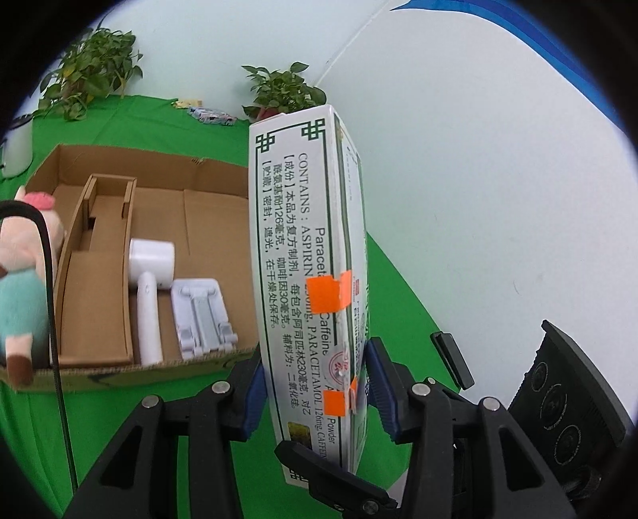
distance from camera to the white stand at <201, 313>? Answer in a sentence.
Looking through the camera, the white stand at <201, 313> is about 24.8 centimeters away.

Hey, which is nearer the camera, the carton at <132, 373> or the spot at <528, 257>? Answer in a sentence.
Of the carton at <132, 373> and the spot at <528, 257>, nearest the camera position is the carton at <132, 373>.

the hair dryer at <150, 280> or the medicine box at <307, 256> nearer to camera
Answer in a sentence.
Out of the hair dryer at <150, 280> and the medicine box at <307, 256>, closest to the camera is the medicine box.

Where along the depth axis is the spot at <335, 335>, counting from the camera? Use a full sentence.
The distance from the camera to the spot at <335, 335> comes out to 8.5 centimeters.

